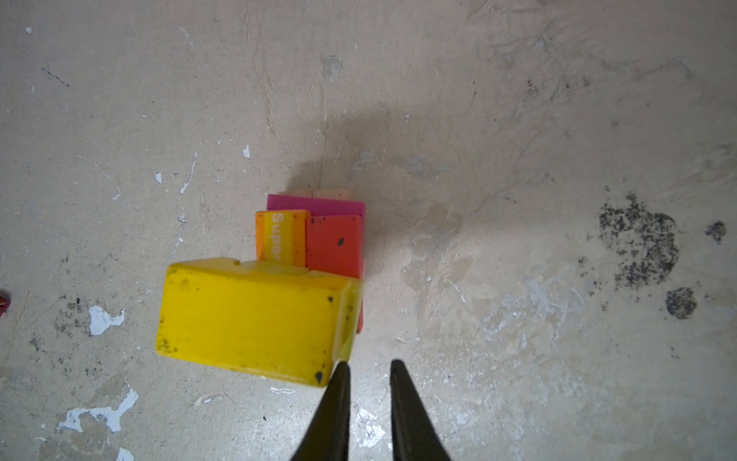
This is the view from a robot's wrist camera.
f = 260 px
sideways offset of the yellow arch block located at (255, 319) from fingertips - left by 1.4 in
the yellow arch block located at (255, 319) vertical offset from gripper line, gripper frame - up by 1.0 in
